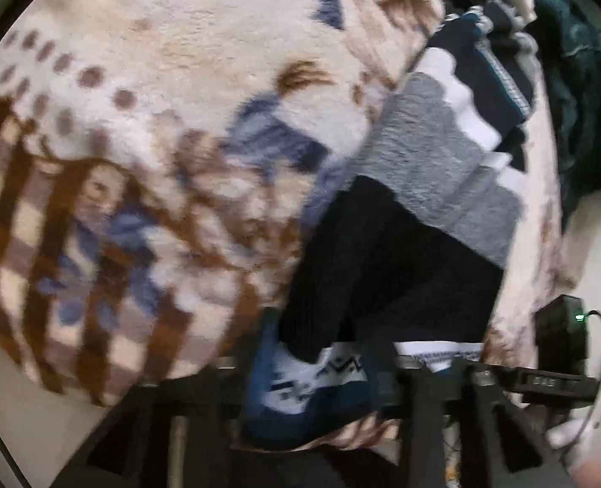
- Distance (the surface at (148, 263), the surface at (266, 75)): 10.0 centimeters
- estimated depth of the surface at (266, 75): 10.2 centimeters
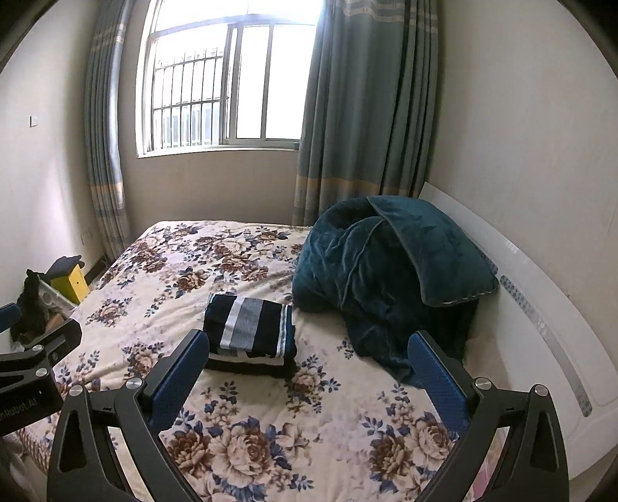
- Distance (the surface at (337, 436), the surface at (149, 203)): 219.7 centimeters
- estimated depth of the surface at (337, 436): 59.8 centimeters
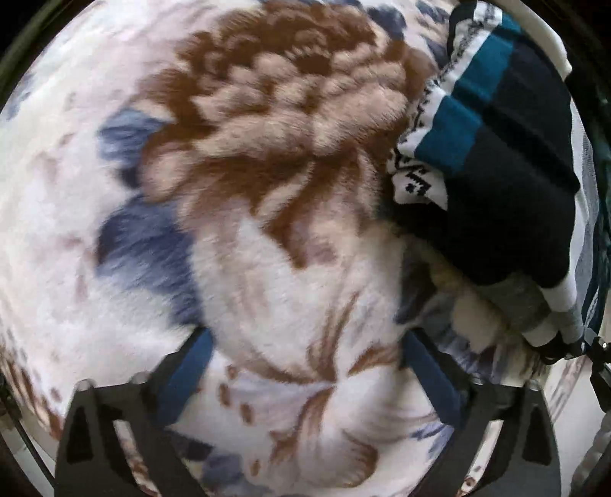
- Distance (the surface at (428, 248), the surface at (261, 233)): 7.8 centimeters
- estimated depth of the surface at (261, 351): 9.5 centimeters
